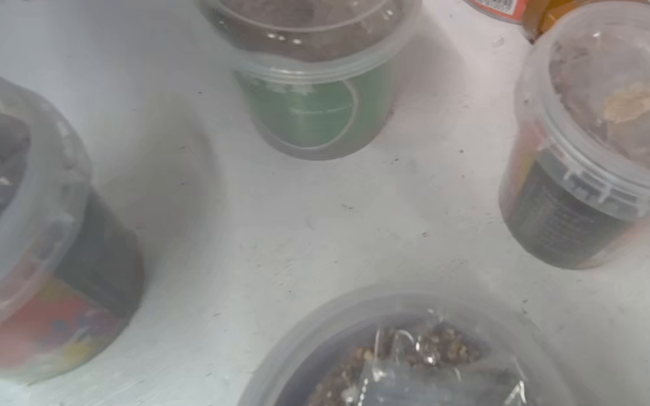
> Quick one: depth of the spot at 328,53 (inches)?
Approximately 5.4 in.
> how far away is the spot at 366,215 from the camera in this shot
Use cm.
Roughly 17.4 cm.
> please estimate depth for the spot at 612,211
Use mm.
The spot at 612,211 sits about 113 mm away.
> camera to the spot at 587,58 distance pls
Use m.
Close to 0.129 m.
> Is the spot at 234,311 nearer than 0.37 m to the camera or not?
yes
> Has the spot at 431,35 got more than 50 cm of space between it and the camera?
no
